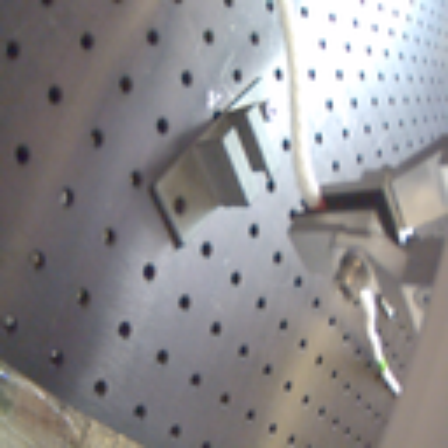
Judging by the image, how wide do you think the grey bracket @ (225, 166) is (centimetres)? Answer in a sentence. The span of the grey bracket @ (225, 166) from edge to edge is 3.5 centimetres.
